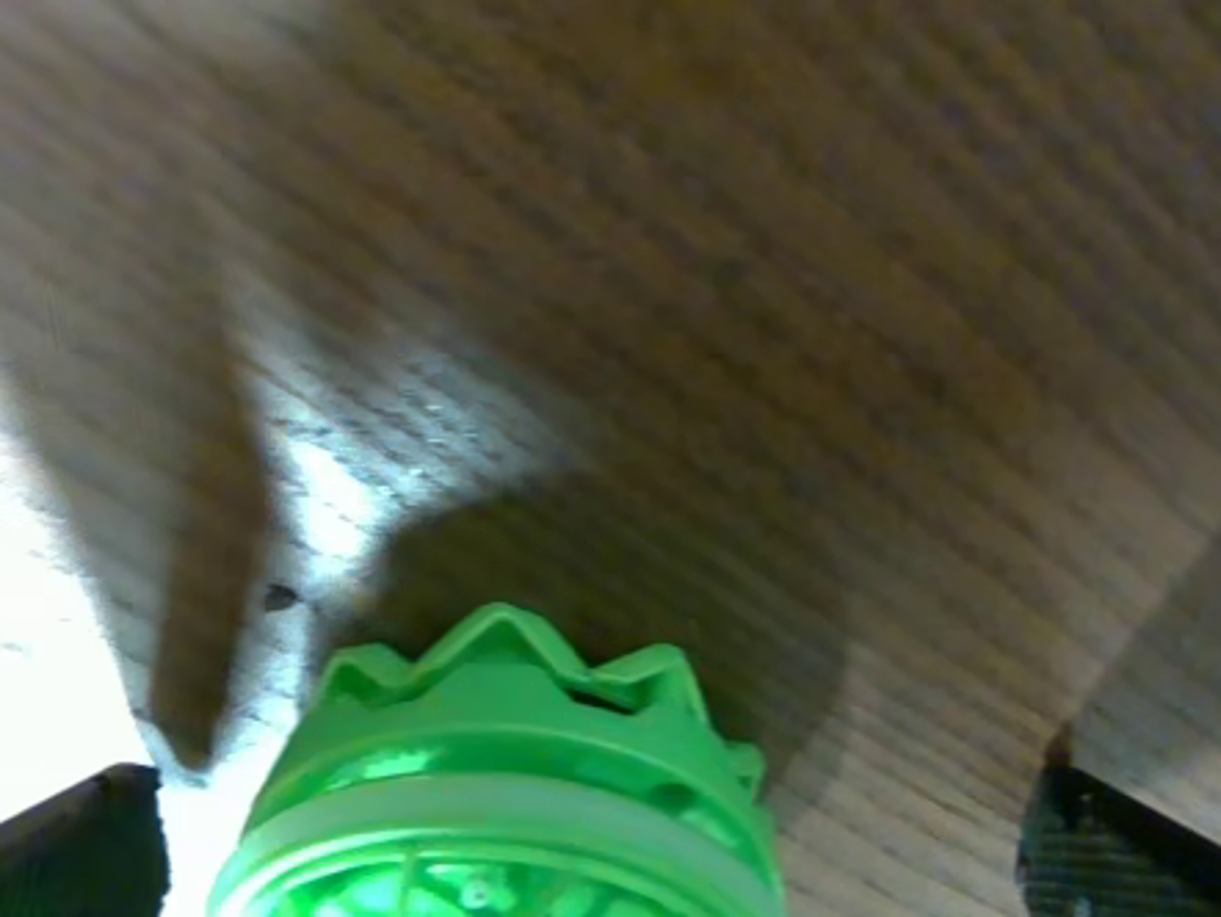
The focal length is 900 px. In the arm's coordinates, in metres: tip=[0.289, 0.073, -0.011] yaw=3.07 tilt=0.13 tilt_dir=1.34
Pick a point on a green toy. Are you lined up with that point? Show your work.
Green toy: at (501, 827)
Going straight down, the gripper lands at: (573, 816)
Offset right in the picture ≈ -0.004 m
Offset up in the picture ≈ 0.021 m
Picture right, in the arm's axes = (cos(yaw), sin(yaw)) = (cos(3.07), sin(3.07)) = (-0.997, 0.072)
Picture up, in the arm's axes = (-sin(yaw), cos(yaw)) = (-0.072, -0.997)
Move = offset right × picture right + offset up × picture up = -0.004 × (-0.997, 0.072) + 0.021 × (-0.072, -0.997) = (0.002, -0.021) m
Goal = tip + move = (0.289, 0.073) + (0.002, -0.021) = (0.291, 0.052) m
Distance to move = √(0.002² + (-0.021)²) = 0.021 m
Lined up (within 0.02 m)? 0.021 ≥ 0.02, so no
